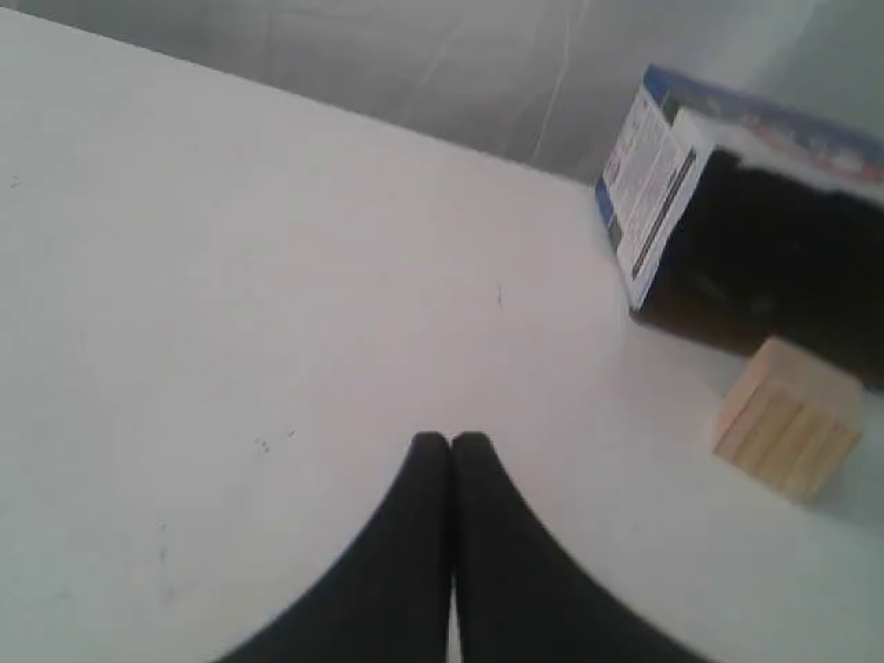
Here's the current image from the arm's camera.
The straight-line distance between the gripper tips and the cube located at (x=788, y=419) is 35.5 centimeters.
